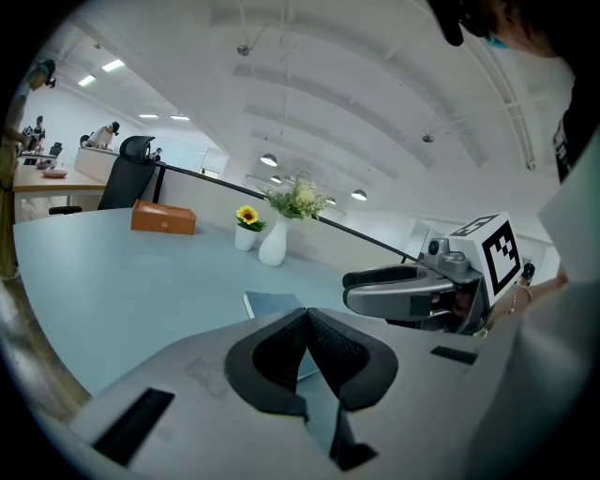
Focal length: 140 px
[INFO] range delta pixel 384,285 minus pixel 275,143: -13.9 ft
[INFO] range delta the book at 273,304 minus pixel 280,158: -14.1 ft
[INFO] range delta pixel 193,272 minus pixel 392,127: -7.0 ft
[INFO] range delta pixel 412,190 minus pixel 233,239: 9.9 ft
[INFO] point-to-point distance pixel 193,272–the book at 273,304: 0.7 ft
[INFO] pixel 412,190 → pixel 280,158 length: 14.9 ft
